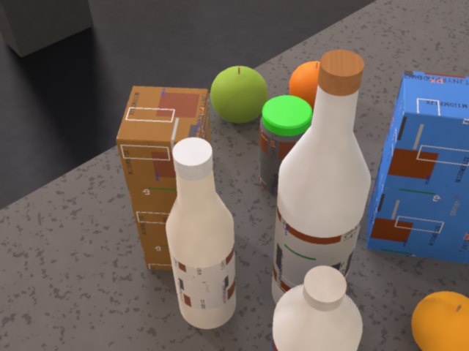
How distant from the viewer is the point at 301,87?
0.762 meters

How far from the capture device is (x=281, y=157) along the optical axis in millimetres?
643

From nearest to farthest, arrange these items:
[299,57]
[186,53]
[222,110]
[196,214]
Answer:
1. [196,214]
2. [222,110]
3. [299,57]
4. [186,53]

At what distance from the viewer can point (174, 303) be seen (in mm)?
600

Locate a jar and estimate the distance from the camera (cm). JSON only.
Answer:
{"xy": [280, 135], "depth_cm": 62.4}

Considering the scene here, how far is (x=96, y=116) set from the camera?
2.104 metres

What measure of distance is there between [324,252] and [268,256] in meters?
0.157

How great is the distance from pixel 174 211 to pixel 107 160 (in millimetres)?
297

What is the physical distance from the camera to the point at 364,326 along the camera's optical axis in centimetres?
57.9

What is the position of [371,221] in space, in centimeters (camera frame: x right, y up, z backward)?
(15.2, -5.1, -62.5)

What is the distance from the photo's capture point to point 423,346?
1.747 feet

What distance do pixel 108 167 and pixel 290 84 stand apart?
272 mm

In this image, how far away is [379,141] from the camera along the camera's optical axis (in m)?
0.759

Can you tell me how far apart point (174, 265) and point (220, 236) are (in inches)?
2.63

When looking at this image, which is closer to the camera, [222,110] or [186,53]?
[222,110]

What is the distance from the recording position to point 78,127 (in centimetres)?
206.6

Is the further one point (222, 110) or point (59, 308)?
point (222, 110)

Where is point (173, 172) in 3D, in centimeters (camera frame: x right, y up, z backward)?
(-5.5, 0.2, -50.5)
